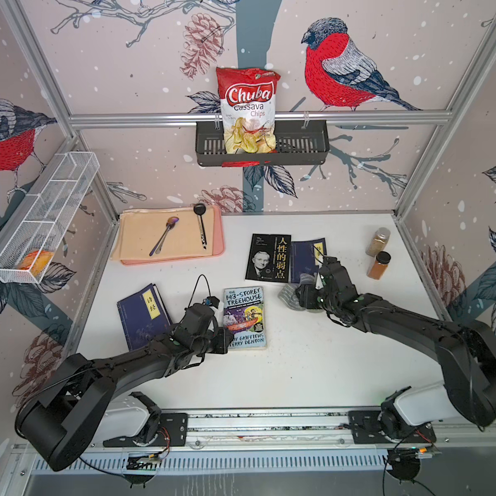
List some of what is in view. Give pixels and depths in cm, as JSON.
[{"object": "beige spice jar", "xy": [377, 243], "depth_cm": 103.9}, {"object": "orange spice jar", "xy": [377, 270], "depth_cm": 100.3}, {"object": "orange packet in shelf", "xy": [38, 261], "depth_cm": 67.0}, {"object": "beige placemat", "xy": [159, 232], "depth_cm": 116.4}, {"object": "black ladle spoon", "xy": [199, 209], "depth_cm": 122.9}, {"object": "black portrait cover book", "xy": [268, 260], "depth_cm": 106.3}]
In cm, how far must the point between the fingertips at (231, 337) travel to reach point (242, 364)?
8.0
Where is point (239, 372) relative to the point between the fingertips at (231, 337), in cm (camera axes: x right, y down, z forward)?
2.4, 9.4, -1.4
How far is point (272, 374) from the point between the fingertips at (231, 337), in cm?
15.1
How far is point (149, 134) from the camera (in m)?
1.026
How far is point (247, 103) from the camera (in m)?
0.833
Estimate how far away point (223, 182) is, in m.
1.187
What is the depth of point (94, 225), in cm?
115.1
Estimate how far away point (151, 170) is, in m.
1.121
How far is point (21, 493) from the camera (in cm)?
67.9
